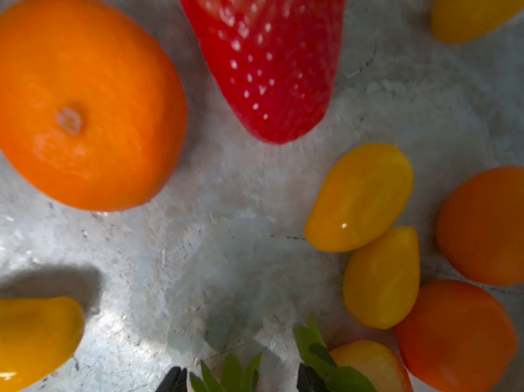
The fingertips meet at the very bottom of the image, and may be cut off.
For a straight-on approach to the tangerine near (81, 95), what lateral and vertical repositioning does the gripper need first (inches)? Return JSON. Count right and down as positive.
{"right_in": -1.2, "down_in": -3.4}
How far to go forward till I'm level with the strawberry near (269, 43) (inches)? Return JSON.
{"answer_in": 0.3}
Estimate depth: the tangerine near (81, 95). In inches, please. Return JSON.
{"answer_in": 1.9}
